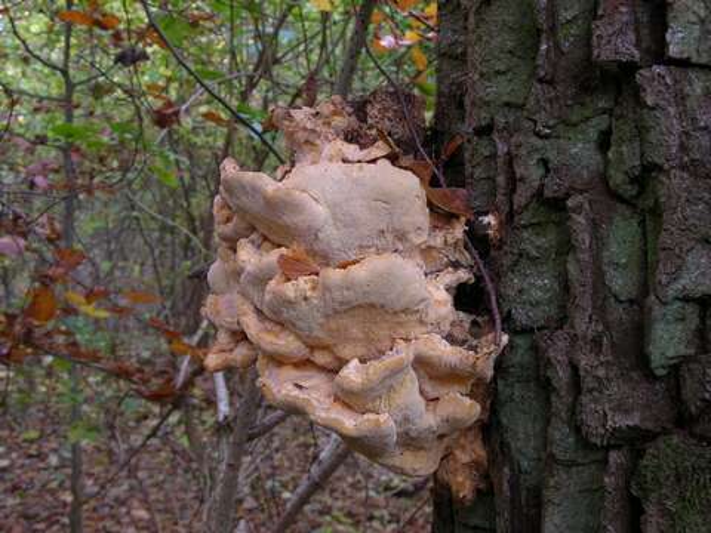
Which is at a greater distance from the camera, the green leaf at (79, 135) or the shelf mushroom? Reply in plain English.
=> Given the green leaf at (79, 135) and the shelf mushroom, the farther one from the lens is the green leaf.
dist the thin branch at (445, 184) to the brown dead leaf at (451, 200)? Reply in plain English.
=> The segment joining the thin branch at (445, 184) and the brown dead leaf at (451, 200) has a length of 1.3 inches.
Could you estimate how far the thin branch at (445, 184) is from the camera? Reply in plain English.
=> The thin branch at (445, 184) lies at roughly 35.3 inches from the camera.
